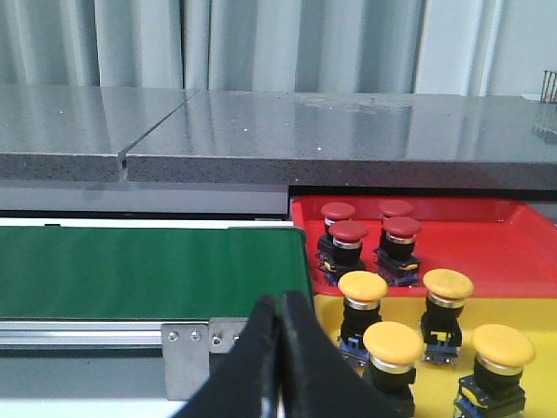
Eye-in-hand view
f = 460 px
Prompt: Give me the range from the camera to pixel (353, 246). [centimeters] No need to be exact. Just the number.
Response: 45

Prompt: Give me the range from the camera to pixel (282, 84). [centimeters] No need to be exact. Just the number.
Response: 121

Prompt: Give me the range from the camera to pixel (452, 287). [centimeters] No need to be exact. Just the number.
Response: 36

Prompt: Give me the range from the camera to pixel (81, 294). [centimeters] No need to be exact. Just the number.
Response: 35

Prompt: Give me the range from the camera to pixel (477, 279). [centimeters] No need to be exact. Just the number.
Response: 51

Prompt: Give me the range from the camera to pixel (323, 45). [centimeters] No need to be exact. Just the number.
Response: 120

